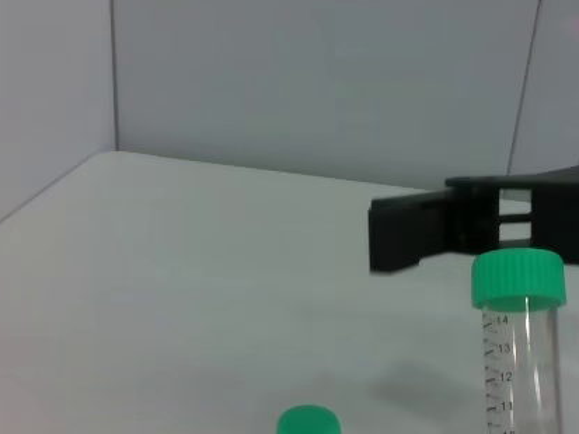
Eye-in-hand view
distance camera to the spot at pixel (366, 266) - 641 mm
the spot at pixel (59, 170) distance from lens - 746 mm
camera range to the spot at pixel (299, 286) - 605 mm
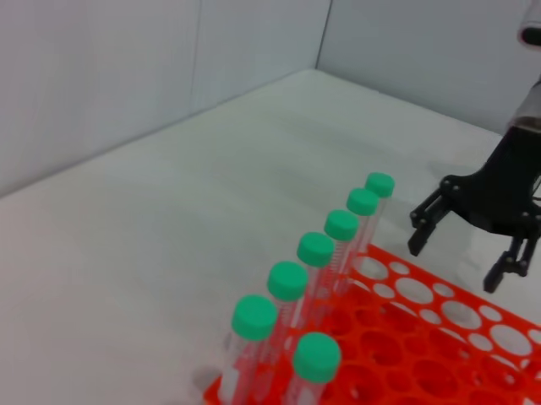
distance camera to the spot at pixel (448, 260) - 524 mm
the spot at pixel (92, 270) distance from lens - 412 mm
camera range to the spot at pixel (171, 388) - 339 mm
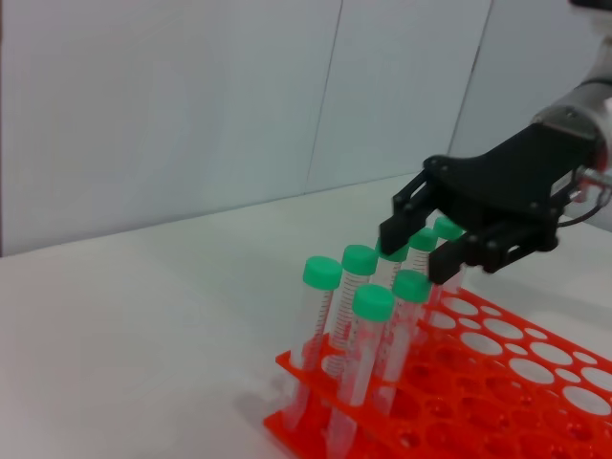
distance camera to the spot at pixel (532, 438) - 322 mm
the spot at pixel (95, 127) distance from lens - 518 mm
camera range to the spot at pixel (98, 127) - 520 mm
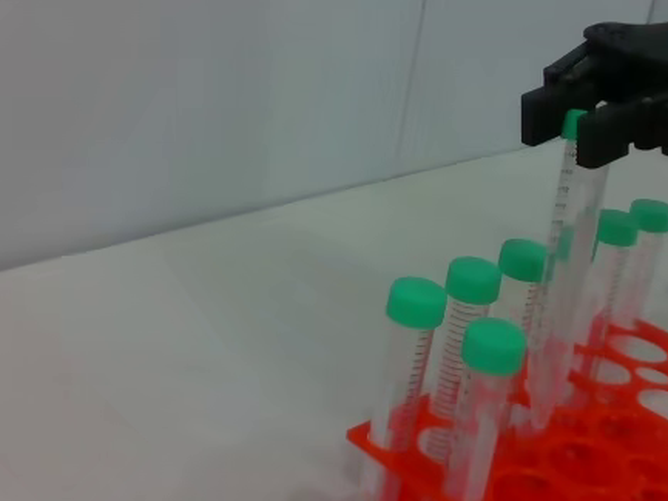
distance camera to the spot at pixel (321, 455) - 437 mm
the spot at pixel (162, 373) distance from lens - 480 mm
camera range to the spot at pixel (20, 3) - 506 mm
